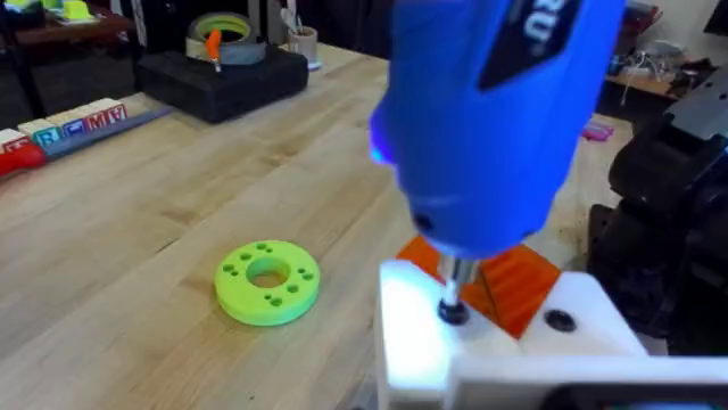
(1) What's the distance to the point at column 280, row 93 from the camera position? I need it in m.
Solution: Roughly 0.704 m from the viewpoint.
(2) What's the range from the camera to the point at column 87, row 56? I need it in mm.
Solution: Estimated at 2893 mm.
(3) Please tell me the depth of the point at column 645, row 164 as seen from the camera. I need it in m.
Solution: It's roughly 0.338 m from the lens.
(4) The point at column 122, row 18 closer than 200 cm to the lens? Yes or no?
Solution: yes
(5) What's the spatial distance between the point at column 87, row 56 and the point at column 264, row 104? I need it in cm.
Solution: ~296.2 cm
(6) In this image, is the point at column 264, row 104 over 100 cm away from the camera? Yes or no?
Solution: no
